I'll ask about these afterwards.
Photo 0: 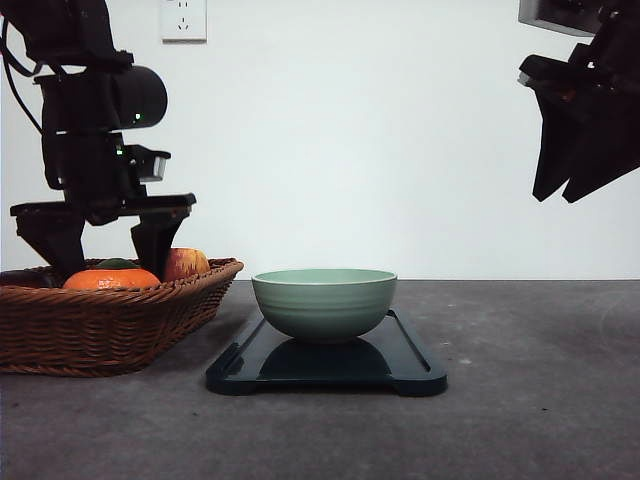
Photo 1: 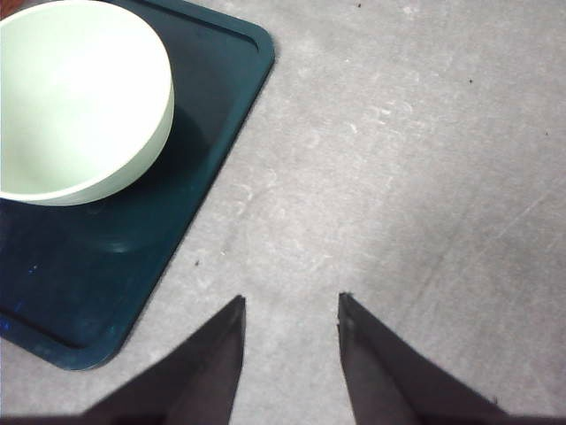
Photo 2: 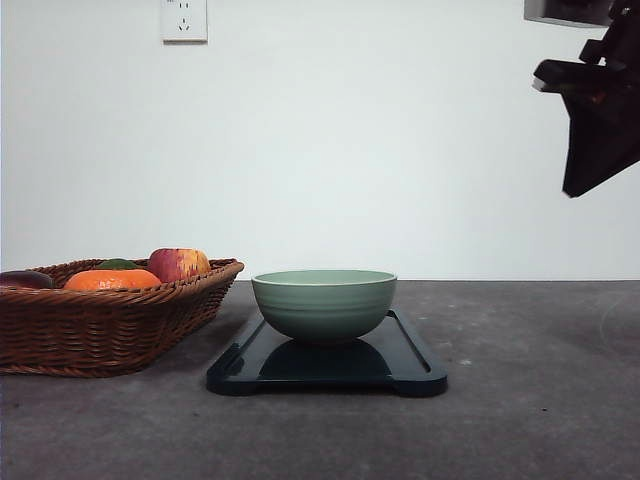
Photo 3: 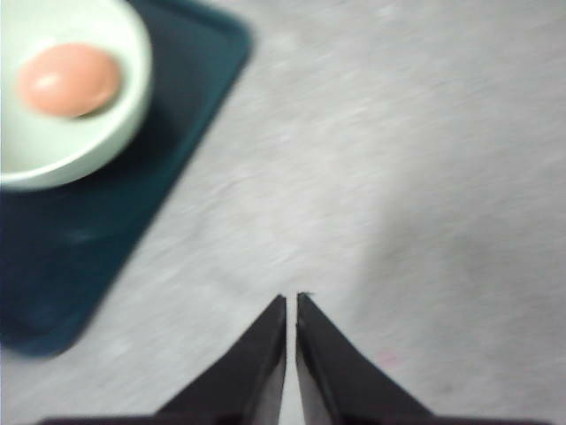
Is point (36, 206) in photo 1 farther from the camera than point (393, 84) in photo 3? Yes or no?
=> No
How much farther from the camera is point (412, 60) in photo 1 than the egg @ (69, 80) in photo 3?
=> 6.0 centimeters
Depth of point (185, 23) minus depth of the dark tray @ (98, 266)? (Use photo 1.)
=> 6.1 centimeters
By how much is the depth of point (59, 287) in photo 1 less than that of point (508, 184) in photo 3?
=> 4.4 centimeters
